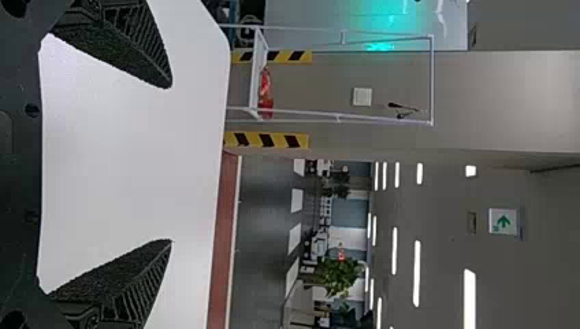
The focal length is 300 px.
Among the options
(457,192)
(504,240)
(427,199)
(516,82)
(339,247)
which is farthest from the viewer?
(339,247)

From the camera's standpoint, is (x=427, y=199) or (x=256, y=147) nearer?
(x=256, y=147)

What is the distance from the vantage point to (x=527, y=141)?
6.095 feet

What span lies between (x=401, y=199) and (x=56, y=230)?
8.361 meters

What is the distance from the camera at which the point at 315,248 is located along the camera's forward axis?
31.211 feet

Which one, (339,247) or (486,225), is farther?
(339,247)

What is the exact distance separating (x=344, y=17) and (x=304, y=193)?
686.7 centimetres

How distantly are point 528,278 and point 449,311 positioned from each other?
80.38 inches

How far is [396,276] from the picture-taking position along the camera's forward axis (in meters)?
7.882

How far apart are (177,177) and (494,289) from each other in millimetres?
3710

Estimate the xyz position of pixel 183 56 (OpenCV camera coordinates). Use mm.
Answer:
(-153, -153, 424)

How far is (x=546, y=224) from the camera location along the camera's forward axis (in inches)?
92.71

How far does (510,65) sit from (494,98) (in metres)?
0.248

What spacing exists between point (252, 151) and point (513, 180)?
8.253 ft

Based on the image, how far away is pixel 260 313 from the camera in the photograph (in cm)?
431.6

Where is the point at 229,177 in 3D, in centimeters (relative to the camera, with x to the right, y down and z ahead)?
(-58.5, 13.7, 285.1)

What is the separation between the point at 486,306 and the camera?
3.191 metres

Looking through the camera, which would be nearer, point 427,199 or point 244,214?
point 244,214

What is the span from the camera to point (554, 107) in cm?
185.4

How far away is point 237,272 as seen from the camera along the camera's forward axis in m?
3.218

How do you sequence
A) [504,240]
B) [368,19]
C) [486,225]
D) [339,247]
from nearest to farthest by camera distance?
[368,19], [504,240], [486,225], [339,247]

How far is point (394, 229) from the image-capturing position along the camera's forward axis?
853.2cm

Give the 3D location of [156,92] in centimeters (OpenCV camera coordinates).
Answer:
(-16.8, -8.9, 37.0)
